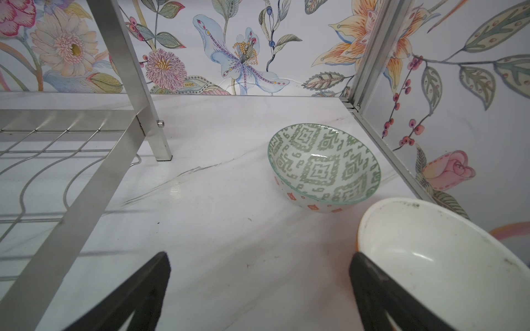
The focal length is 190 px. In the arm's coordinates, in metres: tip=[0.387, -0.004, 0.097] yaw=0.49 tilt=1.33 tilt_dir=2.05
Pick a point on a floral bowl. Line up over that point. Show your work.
Floral bowl: at (326, 169)
Spot straight below the gripper: (254, 312)
Error right in the image ≈ 0.093 m
Error up in the image ≈ 0.143 m
Image right, in the arm's axes = (cos(yaw), sin(yaw)) = (cos(0.49), sin(0.49)) = (0.882, 0.471)
Image up, in the arm's axes = (-sin(yaw), cos(yaw)) = (-0.471, 0.882)
Move = error right × image right + error up × image up = 0.093 × (0.882, 0.471) + 0.143 × (-0.471, 0.882) = (0.015, 0.170) m
Target = tip + move = (0.387, -0.004) + (0.015, 0.170) = (0.402, 0.166) m
Distance to move = √(0.015² + 0.170²) = 0.171 m
Lined up to begin with (within 0.02 m)? 0.171 ≥ 0.02, so no
